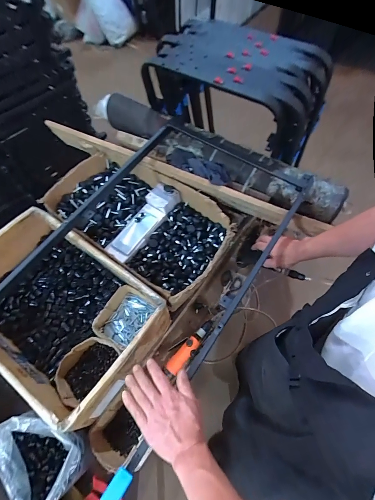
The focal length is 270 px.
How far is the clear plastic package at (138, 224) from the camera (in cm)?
88.9
